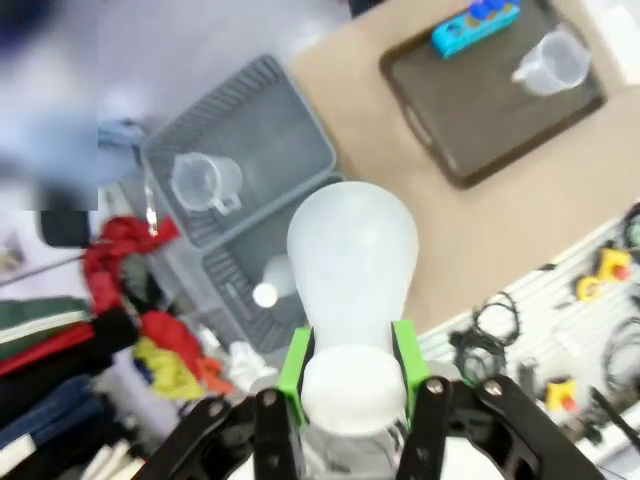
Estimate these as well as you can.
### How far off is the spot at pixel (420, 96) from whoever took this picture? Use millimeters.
Roughly 612 millimeters from the viewpoint.

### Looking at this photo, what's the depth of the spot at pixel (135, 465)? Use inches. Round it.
It's roughly 45 inches from the lens.

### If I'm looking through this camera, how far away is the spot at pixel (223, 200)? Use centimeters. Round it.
About 64 centimeters.

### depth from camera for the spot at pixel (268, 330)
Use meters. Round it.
The depth is 0.72 meters.

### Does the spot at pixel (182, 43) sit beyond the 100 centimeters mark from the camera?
yes

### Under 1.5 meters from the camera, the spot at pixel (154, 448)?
no

